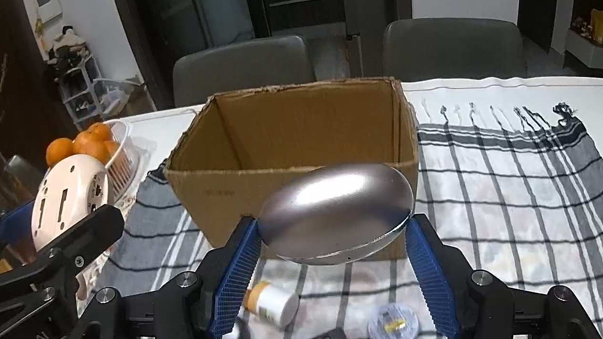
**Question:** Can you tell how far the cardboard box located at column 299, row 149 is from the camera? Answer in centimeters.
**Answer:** 39.8 cm

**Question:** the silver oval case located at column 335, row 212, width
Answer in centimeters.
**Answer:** 3.7 cm

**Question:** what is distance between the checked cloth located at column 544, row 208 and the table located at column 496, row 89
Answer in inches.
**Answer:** 12.4 in

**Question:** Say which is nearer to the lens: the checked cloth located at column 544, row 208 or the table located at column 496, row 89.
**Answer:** the checked cloth

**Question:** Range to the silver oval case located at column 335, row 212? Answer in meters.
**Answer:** 0.098 m

